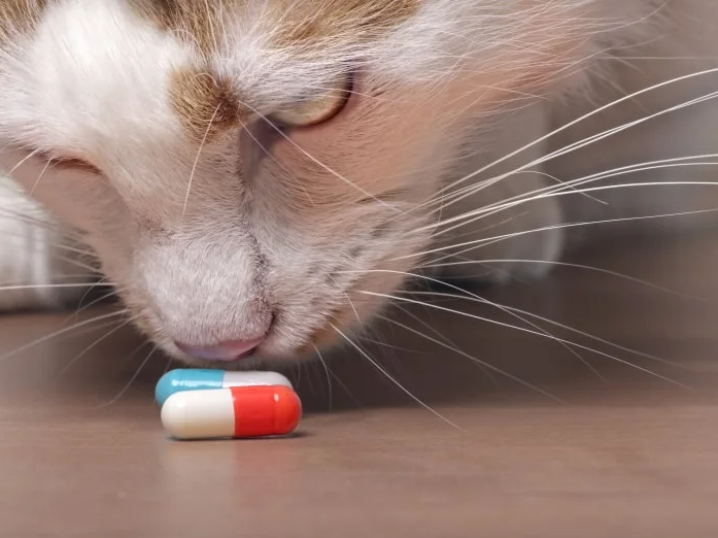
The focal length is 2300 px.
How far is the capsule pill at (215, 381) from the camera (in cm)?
34.0
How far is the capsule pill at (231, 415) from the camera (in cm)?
33.0
